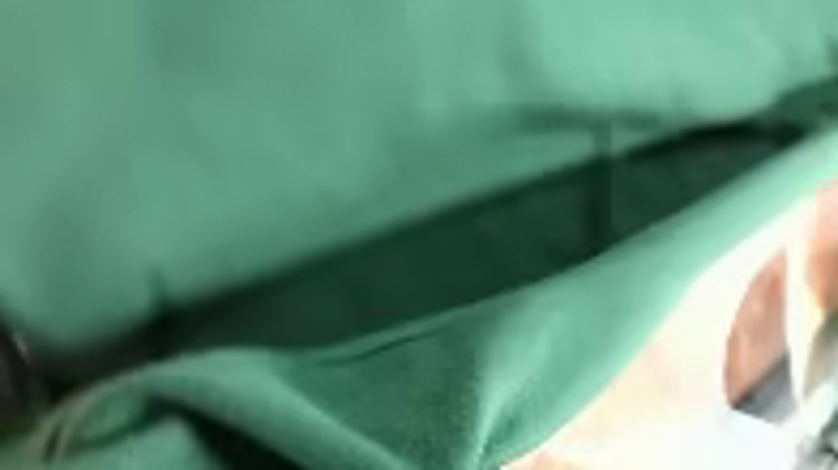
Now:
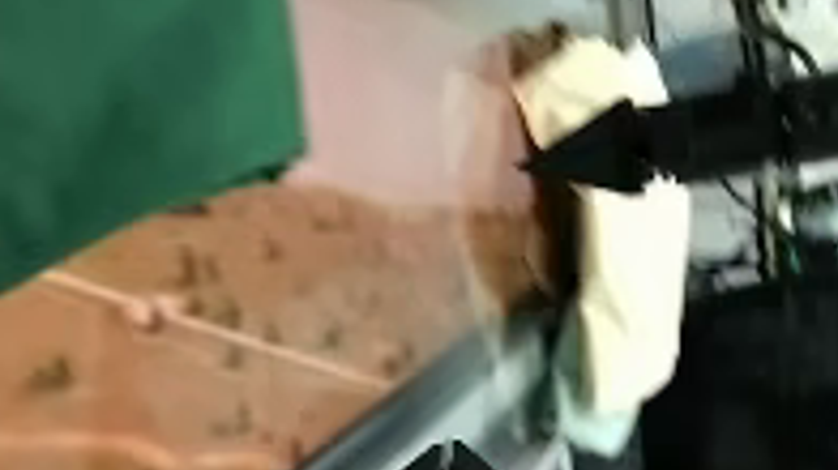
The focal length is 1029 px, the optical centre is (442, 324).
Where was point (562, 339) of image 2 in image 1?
out of view
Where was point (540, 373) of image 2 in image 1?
out of view
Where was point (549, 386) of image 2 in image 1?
out of view
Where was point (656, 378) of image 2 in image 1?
out of view
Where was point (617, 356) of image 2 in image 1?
out of view
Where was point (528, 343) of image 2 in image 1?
out of view
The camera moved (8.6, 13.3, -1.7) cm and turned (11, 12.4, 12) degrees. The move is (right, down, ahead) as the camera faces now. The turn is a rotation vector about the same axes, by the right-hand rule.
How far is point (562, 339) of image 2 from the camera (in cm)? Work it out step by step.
Same point in image 1: out of view, so can't triangulate
Depth ≈ 94.9 cm
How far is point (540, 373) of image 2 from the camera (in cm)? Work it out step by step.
Same point in image 1: out of view, so can't triangulate
Depth ≈ 92.8 cm
